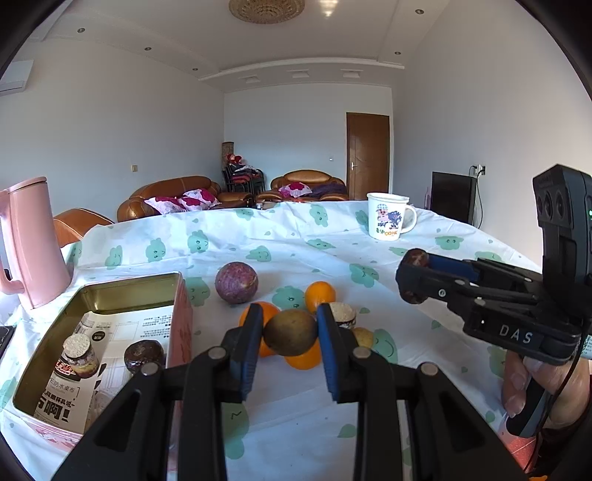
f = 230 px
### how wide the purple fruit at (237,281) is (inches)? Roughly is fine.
2 inches

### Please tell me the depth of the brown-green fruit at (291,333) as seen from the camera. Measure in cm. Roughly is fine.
11 centimetres

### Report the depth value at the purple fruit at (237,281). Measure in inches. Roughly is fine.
10 inches

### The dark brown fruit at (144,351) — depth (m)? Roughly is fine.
0.14 metres

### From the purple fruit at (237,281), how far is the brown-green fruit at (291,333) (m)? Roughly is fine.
0.15 metres

